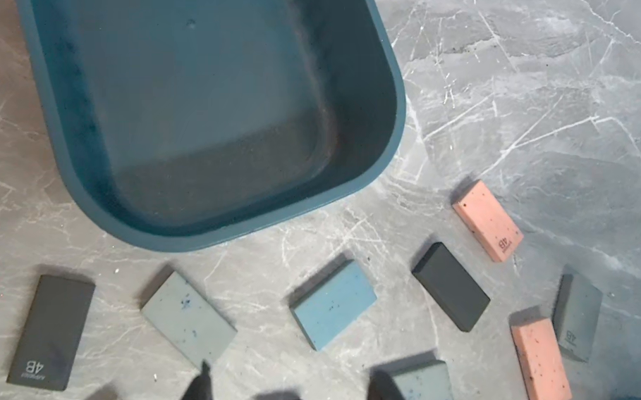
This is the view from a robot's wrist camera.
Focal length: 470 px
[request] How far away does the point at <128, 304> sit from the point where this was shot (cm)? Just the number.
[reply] 24.4
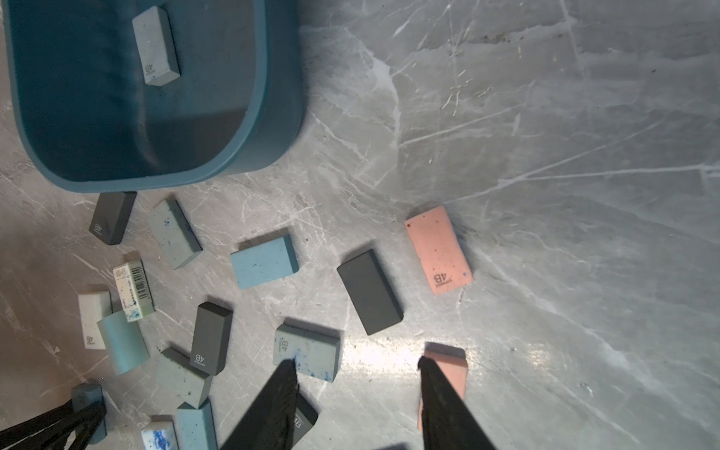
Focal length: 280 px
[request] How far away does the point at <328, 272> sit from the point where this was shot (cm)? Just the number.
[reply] 19.1
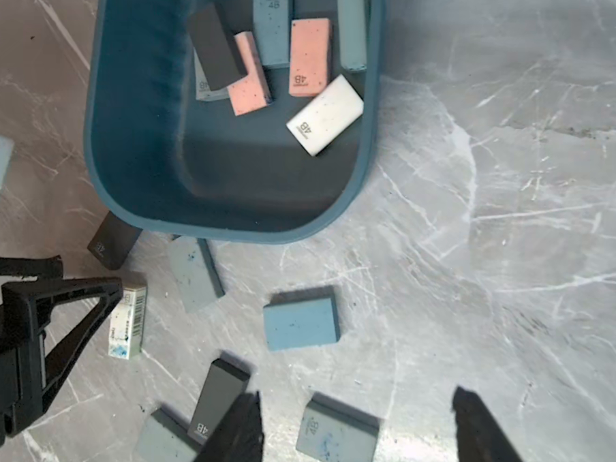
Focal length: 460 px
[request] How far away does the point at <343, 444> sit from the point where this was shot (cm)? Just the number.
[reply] 28.0
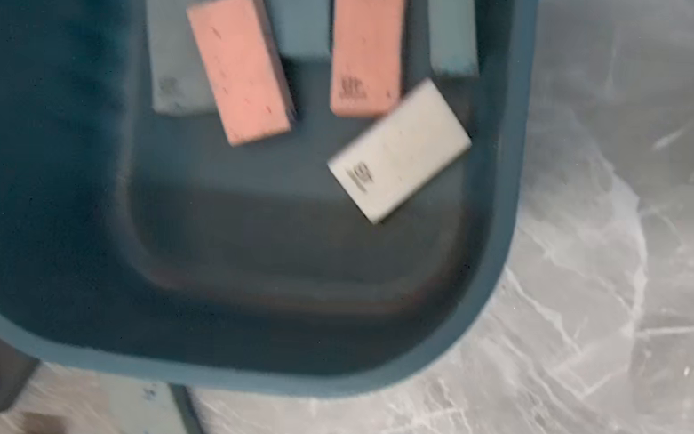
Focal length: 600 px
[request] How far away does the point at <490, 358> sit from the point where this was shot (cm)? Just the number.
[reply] 20.9
